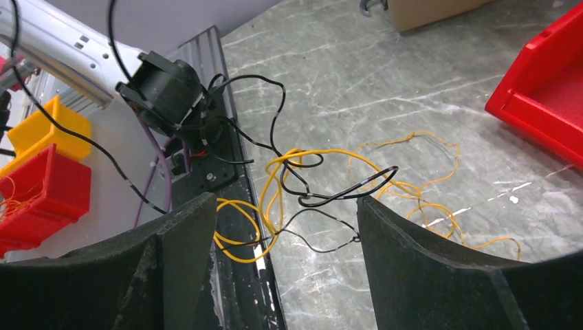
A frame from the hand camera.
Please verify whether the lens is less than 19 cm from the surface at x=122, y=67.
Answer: No
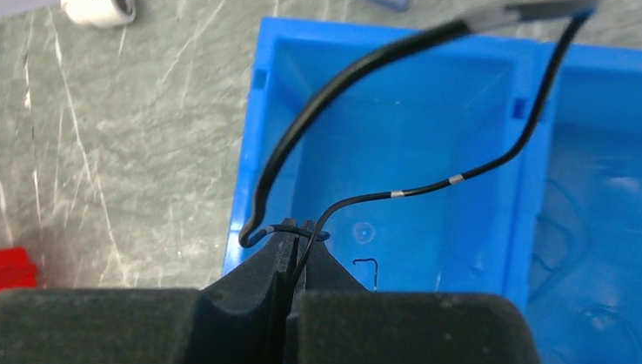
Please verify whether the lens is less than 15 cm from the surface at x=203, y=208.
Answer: No
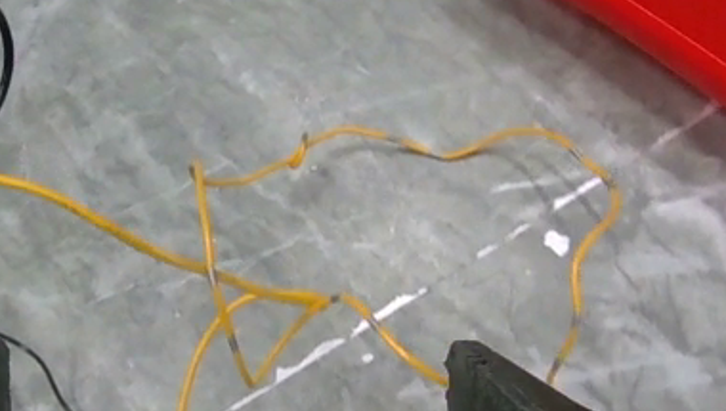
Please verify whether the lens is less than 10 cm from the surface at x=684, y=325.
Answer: No
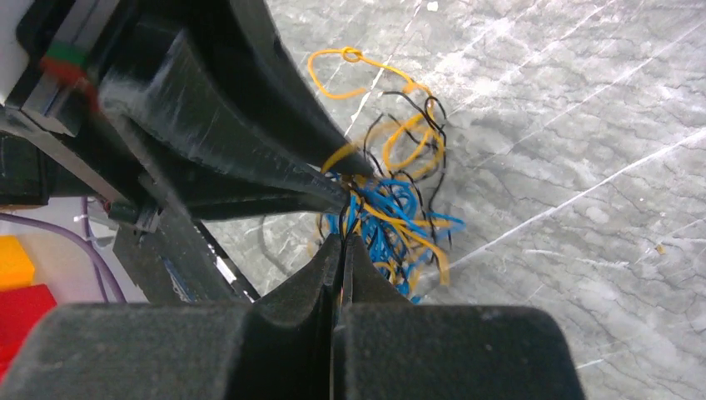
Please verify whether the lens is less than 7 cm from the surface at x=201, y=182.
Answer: No
